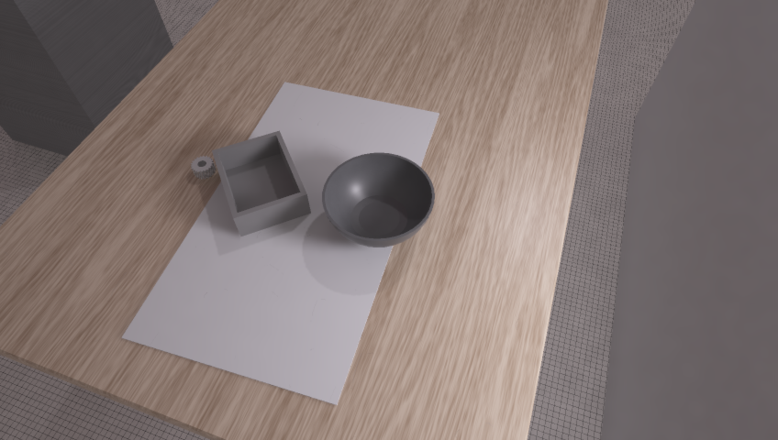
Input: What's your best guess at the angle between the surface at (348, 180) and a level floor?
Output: 63°
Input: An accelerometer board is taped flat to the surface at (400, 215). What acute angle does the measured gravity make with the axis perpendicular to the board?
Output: 5°
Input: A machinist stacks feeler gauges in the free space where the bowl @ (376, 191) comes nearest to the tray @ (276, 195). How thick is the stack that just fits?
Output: 0.02 m
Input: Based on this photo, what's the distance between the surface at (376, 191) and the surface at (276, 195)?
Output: 0.12 m
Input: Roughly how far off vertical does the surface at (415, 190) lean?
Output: 32°
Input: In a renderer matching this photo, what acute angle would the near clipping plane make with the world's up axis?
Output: 54°
